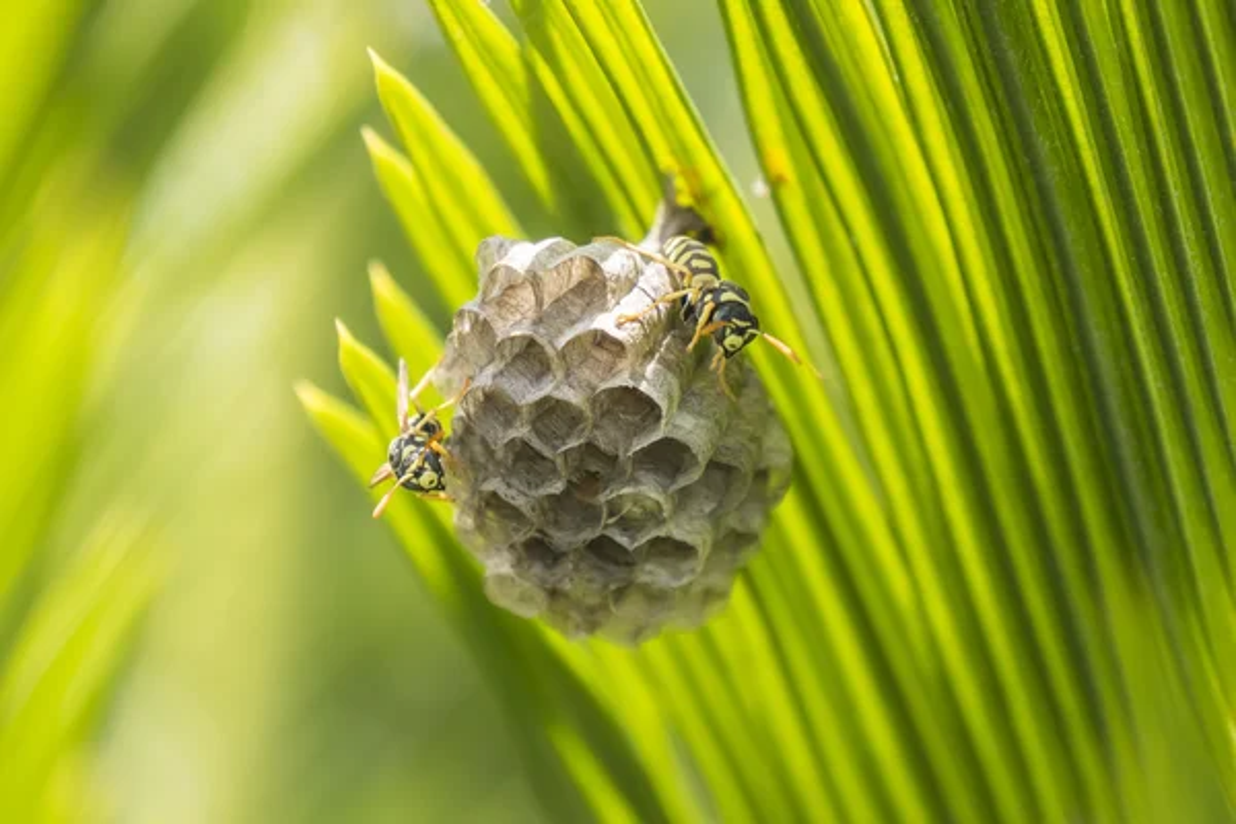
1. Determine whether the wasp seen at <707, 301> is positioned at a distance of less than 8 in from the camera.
Yes
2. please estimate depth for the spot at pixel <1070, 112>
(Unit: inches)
Approximately 5 in.
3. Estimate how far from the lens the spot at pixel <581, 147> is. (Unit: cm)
Somewhere near 14 cm.
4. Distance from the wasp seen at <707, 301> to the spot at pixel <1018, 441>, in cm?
About 3 cm.
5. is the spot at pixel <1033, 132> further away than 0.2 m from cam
No
